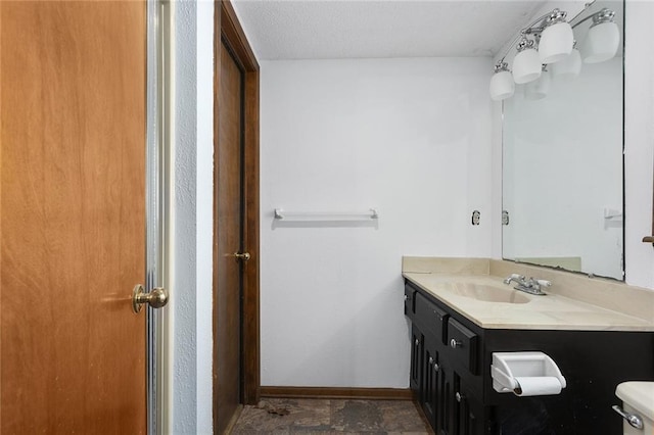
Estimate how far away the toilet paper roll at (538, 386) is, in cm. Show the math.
Endpoints: (514, 389), (563, 388)
Real span ≈ 13.7 cm
Span in pixels = √((563 - 514)² + (389 - 388)²) = 49 px
Focal length ≈ 340 px
Distance from the camera = focal length · real span / span in pixels = 340 · 13.7 / 49 = 95.1 cm
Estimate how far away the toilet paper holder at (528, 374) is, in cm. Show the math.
Endpoints: (491, 377), (563, 376)
Real span ≈ 22.3 cm
Span in pixels = √((563 - 491)² + (377 - 376)²) = 72 px
Distance from the camera = focal length · real span / span in pixels = 340 · 22.3 / 72 = 105.3 cm
